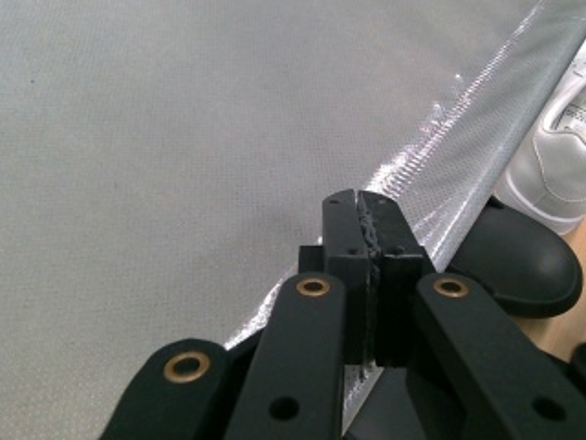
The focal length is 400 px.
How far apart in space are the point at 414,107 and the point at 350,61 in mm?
34

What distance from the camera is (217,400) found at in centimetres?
5.5

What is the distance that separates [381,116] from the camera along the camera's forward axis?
0.159m

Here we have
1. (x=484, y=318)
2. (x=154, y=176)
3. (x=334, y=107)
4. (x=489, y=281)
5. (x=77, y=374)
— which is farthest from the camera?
(x=489, y=281)

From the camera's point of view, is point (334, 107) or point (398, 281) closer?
point (398, 281)

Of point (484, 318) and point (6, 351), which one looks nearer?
point (484, 318)

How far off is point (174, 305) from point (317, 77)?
0.108 m

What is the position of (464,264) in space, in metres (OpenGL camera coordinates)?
(0.125, -0.033, -0.283)

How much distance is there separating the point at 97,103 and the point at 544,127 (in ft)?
1.014

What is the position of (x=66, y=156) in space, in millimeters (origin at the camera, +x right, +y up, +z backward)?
(-65, 18, -119)

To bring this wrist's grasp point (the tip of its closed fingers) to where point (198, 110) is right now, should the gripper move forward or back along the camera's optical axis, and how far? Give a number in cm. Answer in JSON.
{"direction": "forward", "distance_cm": 3.0}

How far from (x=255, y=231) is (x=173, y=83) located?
0.216ft

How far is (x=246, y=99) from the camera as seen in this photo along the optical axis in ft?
0.488

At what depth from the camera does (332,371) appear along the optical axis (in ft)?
0.181

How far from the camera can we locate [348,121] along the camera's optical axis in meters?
0.154

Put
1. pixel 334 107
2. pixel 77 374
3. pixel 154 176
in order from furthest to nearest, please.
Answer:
1. pixel 334 107
2. pixel 154 176
3. pixel 77 374

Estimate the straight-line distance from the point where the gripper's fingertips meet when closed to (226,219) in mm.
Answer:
38

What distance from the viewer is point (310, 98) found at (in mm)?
157

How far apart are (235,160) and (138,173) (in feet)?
0.099

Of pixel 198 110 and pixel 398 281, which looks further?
pixel 198 110

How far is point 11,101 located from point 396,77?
0.138 meters

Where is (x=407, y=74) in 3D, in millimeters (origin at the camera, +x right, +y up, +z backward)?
(50, 63, -169)

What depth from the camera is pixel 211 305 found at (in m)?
0.105

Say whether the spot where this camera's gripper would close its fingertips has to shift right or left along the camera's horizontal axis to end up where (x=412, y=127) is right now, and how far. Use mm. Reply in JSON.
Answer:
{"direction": "right", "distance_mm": 32}

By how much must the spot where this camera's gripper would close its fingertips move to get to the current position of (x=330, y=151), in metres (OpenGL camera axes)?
(-0.003, 0.027, -0.033)

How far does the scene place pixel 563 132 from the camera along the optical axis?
0.916 feet

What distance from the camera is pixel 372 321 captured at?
0.084m
